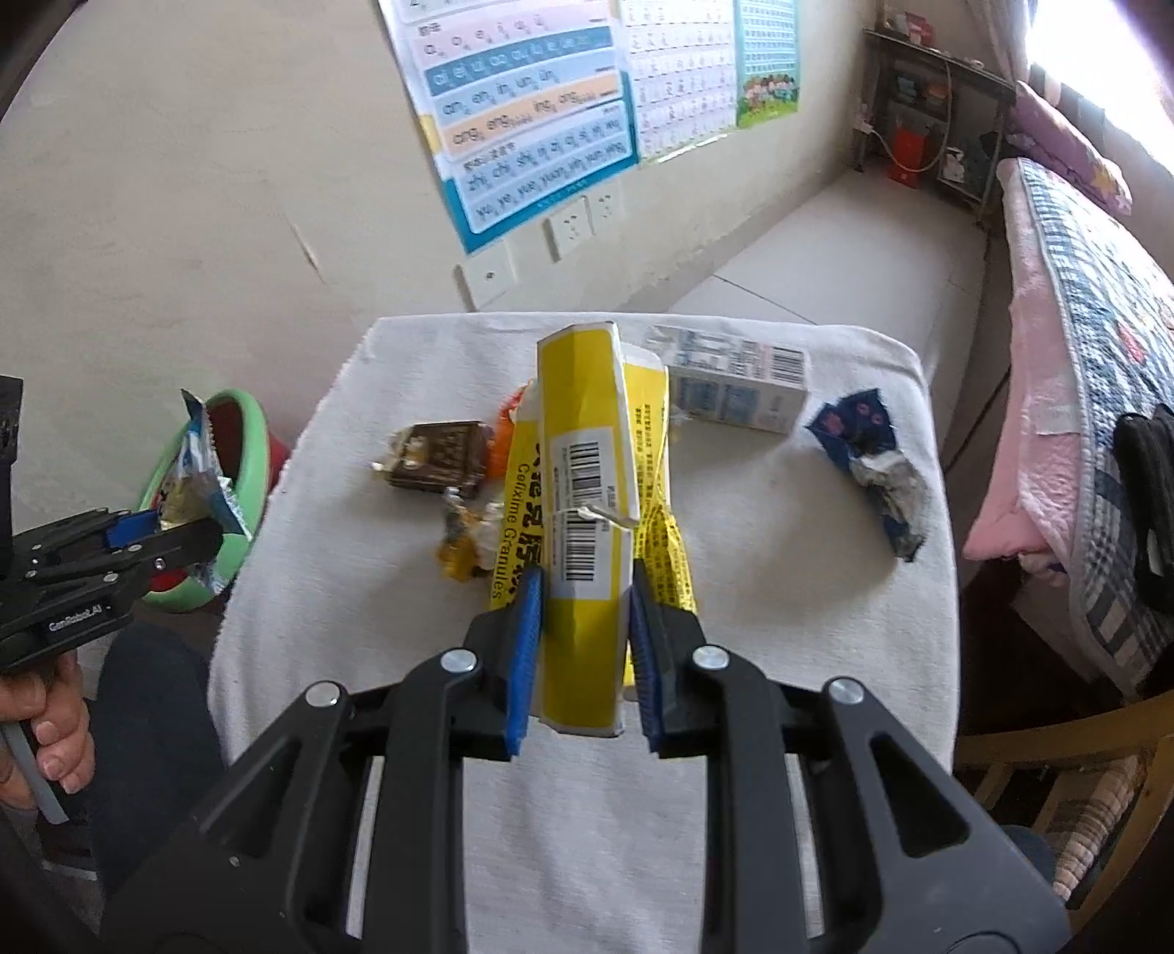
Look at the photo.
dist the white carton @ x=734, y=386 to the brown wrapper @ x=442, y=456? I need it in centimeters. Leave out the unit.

20.1

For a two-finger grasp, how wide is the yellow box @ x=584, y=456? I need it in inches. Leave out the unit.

0.9

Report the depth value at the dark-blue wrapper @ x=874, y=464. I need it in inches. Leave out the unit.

8.9

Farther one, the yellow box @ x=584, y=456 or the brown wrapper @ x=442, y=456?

brown wrapper

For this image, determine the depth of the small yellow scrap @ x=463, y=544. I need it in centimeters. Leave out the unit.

23.6

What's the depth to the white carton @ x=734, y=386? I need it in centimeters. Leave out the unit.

27.2

